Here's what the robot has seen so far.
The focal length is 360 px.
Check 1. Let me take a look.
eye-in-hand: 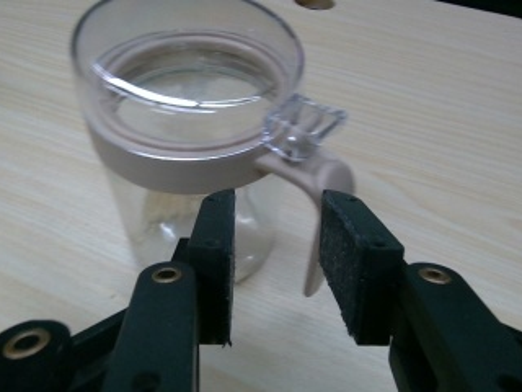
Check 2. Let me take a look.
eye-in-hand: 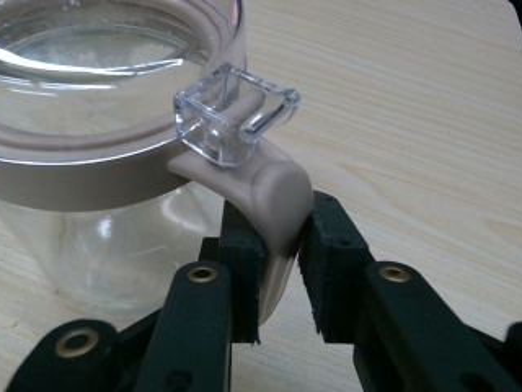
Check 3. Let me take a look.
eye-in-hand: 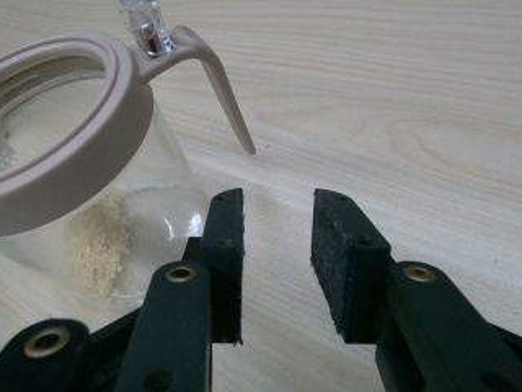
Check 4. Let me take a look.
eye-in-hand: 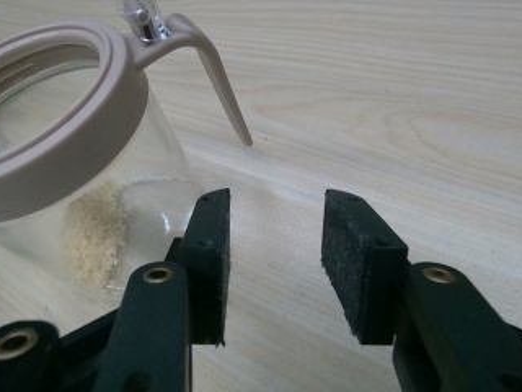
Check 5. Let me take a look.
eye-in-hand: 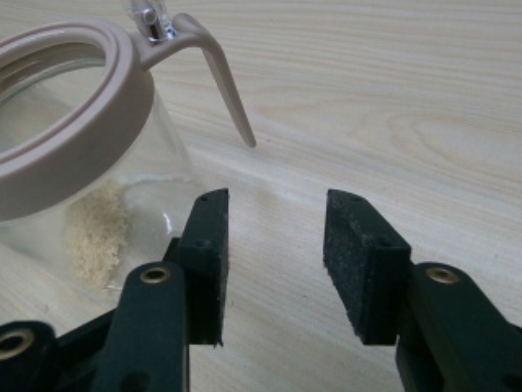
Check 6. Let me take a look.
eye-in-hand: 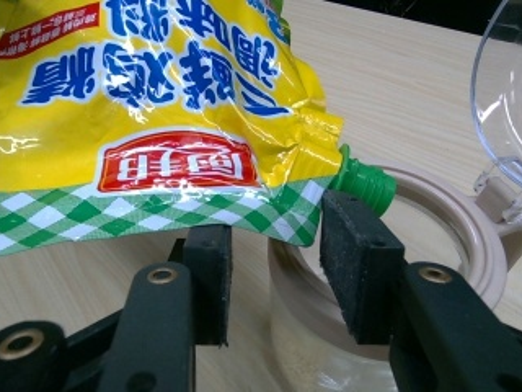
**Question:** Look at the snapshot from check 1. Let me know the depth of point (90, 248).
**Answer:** 18.5 cm, roughly.

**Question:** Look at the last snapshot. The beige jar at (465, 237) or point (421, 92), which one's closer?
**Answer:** Going with the beige jar at (465, 237).

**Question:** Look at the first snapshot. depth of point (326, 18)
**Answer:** Point (326, 18) sits about 39.1 cm away.

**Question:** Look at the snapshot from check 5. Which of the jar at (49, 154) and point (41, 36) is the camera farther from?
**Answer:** It's point (41, 36).

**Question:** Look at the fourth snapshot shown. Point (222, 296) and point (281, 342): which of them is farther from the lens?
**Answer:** Point (281, 342), it's more distant.

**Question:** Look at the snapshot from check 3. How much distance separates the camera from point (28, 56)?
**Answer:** Point (28, 56) sits about 12.9 cm away.

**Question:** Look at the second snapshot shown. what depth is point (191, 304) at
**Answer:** Estimated at 6.2 cm.

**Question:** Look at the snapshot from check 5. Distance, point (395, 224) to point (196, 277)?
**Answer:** roughly 11.4 cm

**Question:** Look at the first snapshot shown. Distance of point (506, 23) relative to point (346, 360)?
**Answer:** Straight line: 45.9 cm.

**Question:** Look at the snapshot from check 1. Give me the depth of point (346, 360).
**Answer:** The camera is 16.2 cm from point (346, 360).

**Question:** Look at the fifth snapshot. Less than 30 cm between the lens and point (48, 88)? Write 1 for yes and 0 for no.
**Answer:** 1

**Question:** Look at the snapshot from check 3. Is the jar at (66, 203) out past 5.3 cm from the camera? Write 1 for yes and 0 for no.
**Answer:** 1

